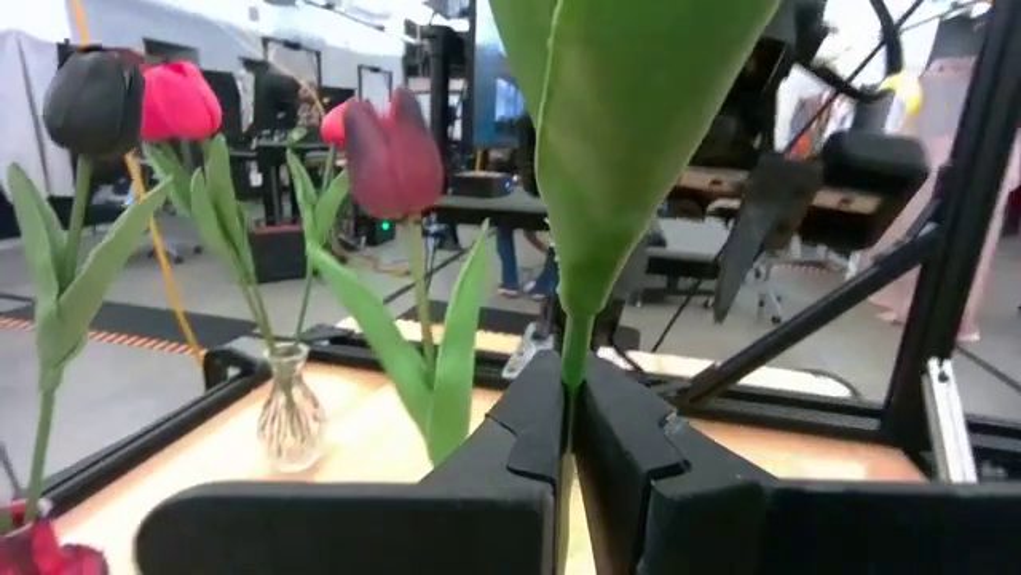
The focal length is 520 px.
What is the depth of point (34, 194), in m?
0.22
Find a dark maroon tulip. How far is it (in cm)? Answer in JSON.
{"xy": [394, 165], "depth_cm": 19.1}
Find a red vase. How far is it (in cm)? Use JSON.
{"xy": [34, 543], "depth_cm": 23.6}
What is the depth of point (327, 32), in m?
4.97
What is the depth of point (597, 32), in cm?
6.7
